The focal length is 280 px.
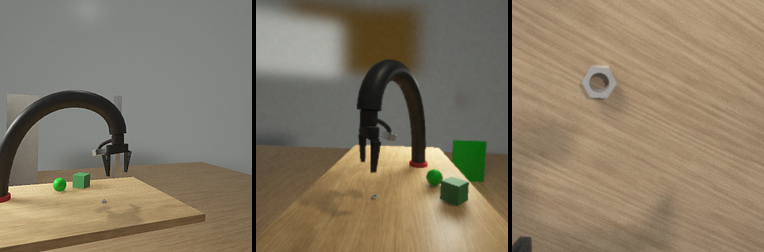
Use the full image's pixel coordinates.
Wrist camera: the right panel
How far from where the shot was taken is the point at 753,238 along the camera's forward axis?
0.792ft

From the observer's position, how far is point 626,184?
0.698ft

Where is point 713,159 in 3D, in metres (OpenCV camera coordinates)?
(0.054, 0.025, 0.213)

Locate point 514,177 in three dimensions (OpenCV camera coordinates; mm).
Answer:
(-93, 39, 201)

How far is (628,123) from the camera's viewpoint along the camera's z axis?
0.643 feet

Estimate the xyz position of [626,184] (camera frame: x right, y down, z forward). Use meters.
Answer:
(-0.010, 0.044, 0.213)

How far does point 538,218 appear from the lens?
0.707 feet

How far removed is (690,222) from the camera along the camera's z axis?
230 millimetres

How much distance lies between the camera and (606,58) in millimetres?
179

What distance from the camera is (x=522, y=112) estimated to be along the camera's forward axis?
0.607 feet

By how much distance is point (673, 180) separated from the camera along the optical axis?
8.48 inches

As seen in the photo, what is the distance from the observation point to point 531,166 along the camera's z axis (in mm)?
200
